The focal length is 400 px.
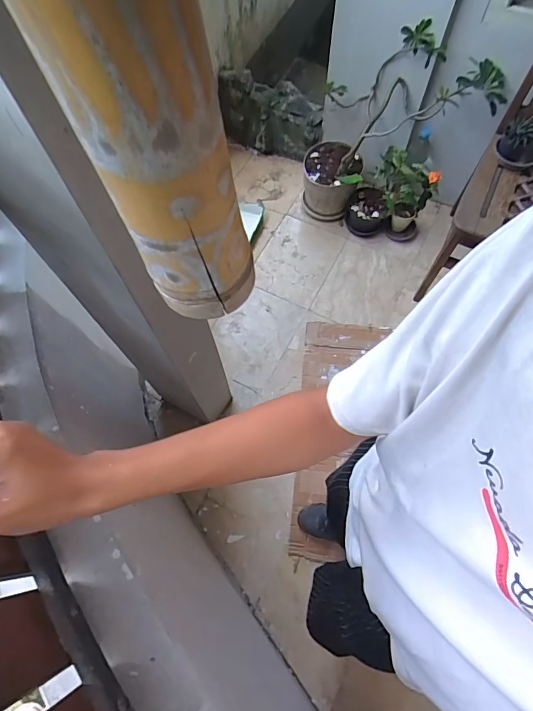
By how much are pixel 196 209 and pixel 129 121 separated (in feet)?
0.149

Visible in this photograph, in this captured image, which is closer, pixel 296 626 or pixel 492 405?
pixel 492 405

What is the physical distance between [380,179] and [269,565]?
1.500 metres

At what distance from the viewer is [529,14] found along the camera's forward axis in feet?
3.600

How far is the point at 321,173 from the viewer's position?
1615 mm

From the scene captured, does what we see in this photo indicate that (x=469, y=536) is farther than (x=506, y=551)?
Yes

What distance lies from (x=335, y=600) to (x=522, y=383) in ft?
2.056

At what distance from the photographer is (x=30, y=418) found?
678mm

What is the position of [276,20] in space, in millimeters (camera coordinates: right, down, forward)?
(52, -1679, 2019)

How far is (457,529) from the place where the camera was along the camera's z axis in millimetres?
309

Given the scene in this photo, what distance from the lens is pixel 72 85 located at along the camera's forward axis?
0.131 metres

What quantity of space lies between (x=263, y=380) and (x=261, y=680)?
915 mm

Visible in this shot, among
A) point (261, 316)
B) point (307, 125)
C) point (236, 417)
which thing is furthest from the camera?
point (307, 125)

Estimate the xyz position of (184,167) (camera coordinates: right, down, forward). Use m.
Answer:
(-0.032, -0.074, 0.159)

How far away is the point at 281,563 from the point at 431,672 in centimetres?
100.1

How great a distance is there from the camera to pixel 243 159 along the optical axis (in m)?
2.080

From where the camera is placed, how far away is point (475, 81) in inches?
49.90

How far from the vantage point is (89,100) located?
134mm

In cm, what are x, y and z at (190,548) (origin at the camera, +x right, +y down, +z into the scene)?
(-24.1, 61.0, 127.3)

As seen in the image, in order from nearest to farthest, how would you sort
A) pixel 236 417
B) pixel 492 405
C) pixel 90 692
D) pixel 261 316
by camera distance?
pixel 492 405 < pixel 236 417 < pixel 90 692 < pixel 261 316

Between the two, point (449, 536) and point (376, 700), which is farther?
point (376, 700)

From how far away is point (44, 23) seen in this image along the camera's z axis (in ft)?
0.383

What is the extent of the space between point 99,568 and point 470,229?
1.242 m
